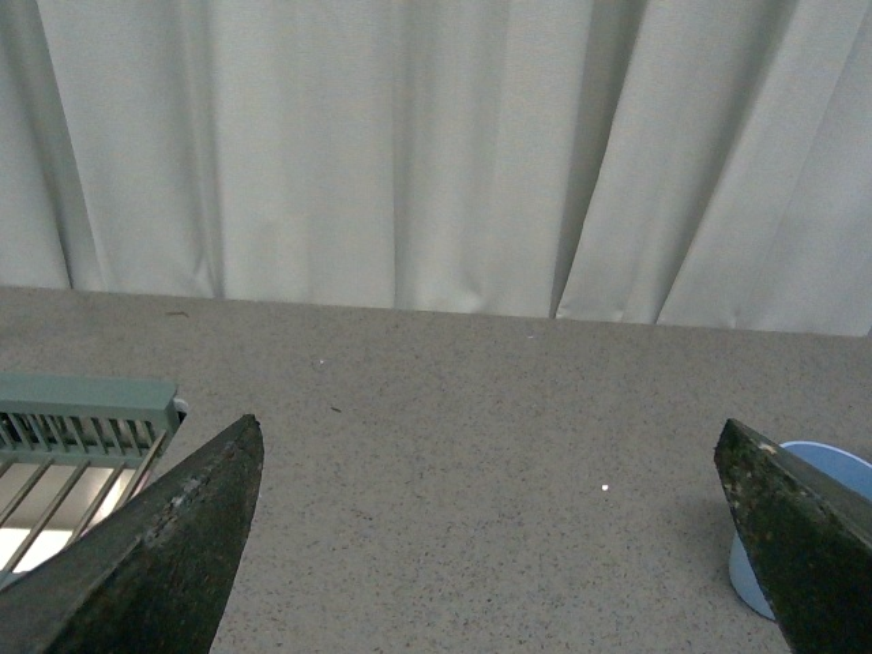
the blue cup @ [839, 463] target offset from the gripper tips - 0.254 meters to the right, 0.181 meters down and 0.183 meters forward
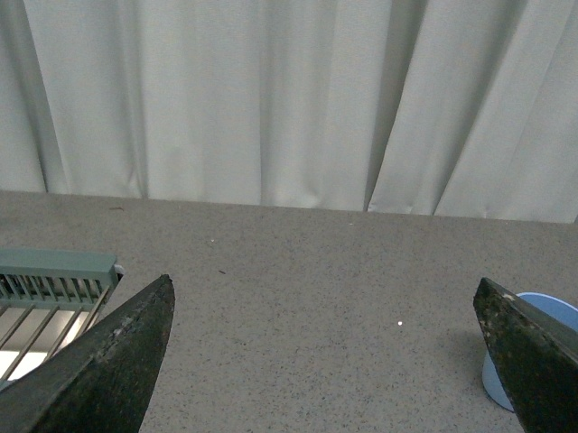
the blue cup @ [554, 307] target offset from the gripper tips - 0.253 meters to the right, 0.182 meters down and 0.183 meters forward
